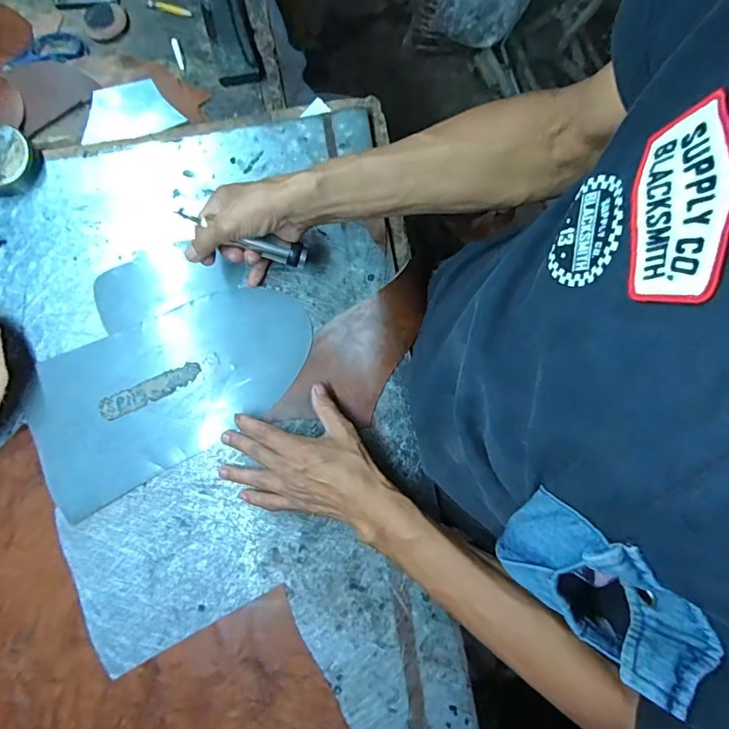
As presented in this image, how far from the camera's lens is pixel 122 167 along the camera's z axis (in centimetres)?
51.0

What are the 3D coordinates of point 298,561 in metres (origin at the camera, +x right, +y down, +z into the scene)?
(-0.068, 0.198, 0.466)

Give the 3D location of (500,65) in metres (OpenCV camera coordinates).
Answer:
(0.440, -0.982, 1.498)

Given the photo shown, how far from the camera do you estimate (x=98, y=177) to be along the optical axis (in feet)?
1.672

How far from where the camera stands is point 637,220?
0.214 meters

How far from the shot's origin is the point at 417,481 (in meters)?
0.478

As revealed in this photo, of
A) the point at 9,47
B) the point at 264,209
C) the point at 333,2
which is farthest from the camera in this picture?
the point at 333,2

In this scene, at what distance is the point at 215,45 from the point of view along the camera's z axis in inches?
22.36

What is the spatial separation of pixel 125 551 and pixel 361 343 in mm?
318

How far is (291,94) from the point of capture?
4.006 feet

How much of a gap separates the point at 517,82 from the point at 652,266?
164.0 cm

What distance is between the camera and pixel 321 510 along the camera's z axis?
0.422 m

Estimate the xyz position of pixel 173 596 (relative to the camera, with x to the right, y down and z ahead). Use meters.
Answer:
(-0.190, 0.230, 0.453)

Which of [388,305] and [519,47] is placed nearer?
[388,305]

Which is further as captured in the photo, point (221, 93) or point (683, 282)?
point (221, 93)

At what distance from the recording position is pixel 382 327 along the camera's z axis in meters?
0.490

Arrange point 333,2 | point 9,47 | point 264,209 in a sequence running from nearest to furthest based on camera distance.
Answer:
point 264,209, point 9,47, point 333,2

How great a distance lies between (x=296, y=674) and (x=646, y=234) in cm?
47.0

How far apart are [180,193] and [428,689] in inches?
22.71

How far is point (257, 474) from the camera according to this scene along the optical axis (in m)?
0.451

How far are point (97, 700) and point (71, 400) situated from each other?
287mm

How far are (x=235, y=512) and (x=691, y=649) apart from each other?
14.83 inches

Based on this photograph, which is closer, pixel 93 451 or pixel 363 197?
pixel 363 197
